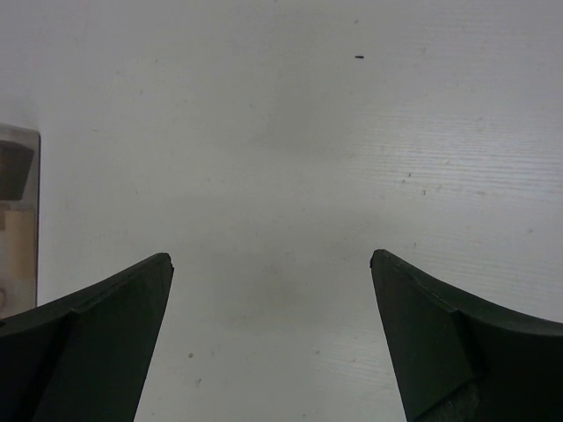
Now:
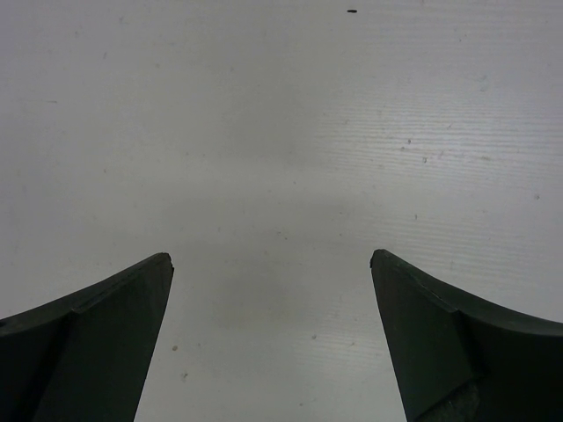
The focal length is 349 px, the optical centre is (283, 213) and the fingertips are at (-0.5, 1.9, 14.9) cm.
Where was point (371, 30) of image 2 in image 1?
[376, 74]
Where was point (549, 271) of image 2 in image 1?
[542, 301]
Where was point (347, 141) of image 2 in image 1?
[352, 173]
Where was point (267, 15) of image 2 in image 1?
[284, 59]
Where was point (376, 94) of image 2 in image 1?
[379, 131]
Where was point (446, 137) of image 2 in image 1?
[444, 172]
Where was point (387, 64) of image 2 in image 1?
[390, 105]
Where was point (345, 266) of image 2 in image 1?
[348, 286]
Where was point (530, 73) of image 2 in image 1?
[523, 116]
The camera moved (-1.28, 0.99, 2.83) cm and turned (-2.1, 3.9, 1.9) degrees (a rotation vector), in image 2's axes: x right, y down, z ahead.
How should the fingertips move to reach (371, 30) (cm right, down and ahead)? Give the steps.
In image 1: (376, 74)
Lens distortion: small
Without the rotation = (376, 74) rotated by (2.1, -3.9, -1.9) degrees = (347, 59)
Shift in y = 59 - 30 = 29 px
Pixels from centre = 59 - 213 = -154 px
Depth = (focal length * move down - pixels from centre * move ahead) / shift = (349 * 0.99 - (-154) * 2.83) / 29 = (345.51 - (-435.82)) / 29 = 781.33 / 29 = 26.9 cm
Right of the camera: about 6.9 cm
Down from the camera: about -14.3 cm
From the fingertips = (right, down, depth) - fingertips = (6.9, -14.3, 26.9) - (-0.5, 1.9, 14.9) = (7.4, -16.2, 12.0) cm
If I closed now, would that point be between the fingertips? no
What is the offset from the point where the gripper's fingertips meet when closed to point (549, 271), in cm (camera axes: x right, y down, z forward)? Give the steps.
In image 1: (542, 301)
Lens distortion: small
Without the rotation = (542, 301) rotated by (2.1, -3.9, -1.9) degrees = (507, 276)
Shift in x = 507 - 549 = -42 px
Pixels from centre = 507 - 283 = 224 px
Depth = (focal length * move right - pixels from centre * move ahead) / shift = (349 * (-1.28) - 224 * 2.83) / (-42) = (-446.72 - 633.92) / (-42) = -1080.64 / (-42) = 25.7 cm
Right of the camera: about 19.9 cm
Down from the camera: about 4.3 cm
From the fingertips = (right, down, depth) - fingertips = (19.9, 4.3, 25.7) - (-0.5, 1.9, 14.9) = (20.4, 2.4, 10.8) cm
If I closed now, would that point be between the fingertips? no
